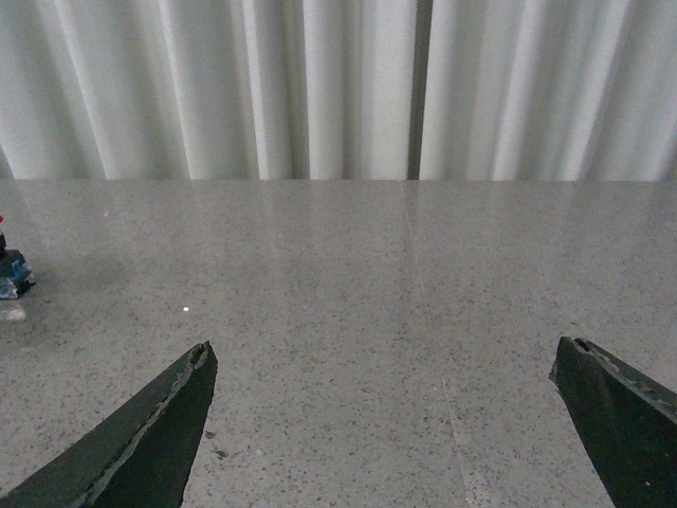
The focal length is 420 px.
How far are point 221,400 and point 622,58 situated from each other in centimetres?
69.1

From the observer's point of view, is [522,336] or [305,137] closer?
[522,336]

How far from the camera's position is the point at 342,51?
609 mm

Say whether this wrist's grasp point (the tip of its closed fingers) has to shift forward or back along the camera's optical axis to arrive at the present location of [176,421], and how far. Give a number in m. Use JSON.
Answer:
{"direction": "back", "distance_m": 0.021}

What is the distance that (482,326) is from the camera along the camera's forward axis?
35.9 cm

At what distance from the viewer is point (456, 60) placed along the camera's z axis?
1.946 ft

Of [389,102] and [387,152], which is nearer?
[389,102]

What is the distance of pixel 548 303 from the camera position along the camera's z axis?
0.39 meters

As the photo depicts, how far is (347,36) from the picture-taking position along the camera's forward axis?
1.978 ft

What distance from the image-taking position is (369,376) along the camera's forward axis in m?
0.31

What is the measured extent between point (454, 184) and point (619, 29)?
0.953 ft

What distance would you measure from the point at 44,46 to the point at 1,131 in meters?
0.15

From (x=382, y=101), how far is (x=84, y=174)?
52.4 centimetres

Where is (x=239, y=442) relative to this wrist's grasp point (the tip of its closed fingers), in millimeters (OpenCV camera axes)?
(-70, 93, 164)

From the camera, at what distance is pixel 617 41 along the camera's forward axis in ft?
1.86

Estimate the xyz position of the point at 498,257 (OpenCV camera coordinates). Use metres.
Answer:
(0.175, -0.001, 0.460)

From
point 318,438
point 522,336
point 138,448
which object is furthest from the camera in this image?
point 522,336

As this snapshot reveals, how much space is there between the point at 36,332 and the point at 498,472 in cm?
37.5

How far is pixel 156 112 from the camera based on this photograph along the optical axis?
680mm

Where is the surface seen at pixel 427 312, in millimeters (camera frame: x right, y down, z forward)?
(80, 48, 377)

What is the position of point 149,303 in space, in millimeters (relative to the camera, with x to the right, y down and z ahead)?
(-177, 41, 392)

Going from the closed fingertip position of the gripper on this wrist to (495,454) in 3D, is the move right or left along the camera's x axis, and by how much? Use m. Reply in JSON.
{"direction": "right", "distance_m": 0.088}

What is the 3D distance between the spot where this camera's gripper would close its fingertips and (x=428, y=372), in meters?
0.23

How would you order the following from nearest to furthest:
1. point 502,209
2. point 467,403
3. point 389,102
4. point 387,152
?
point 467,403 → point 502,209 → point 389,102 → point 387,152

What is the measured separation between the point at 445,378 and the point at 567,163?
0.51 metres

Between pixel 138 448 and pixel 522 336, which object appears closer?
pixel 138 448

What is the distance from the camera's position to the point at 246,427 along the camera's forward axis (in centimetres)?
27.4
